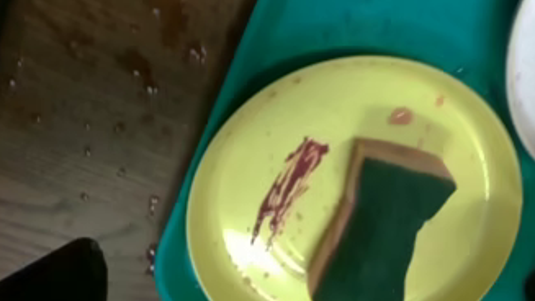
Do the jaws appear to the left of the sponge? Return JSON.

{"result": true}

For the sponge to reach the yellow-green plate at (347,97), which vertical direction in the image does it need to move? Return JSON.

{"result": "up"}

